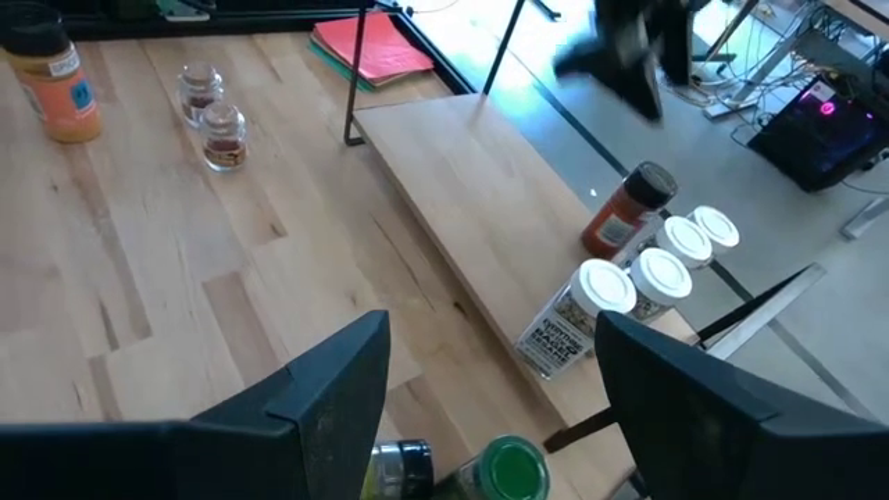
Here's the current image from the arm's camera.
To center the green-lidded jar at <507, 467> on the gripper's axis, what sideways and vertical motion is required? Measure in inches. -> 0.9 in right, 6.1 in down
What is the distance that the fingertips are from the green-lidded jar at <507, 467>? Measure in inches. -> 7.4 in
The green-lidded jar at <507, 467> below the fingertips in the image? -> yes
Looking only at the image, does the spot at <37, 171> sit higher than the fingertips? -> yes
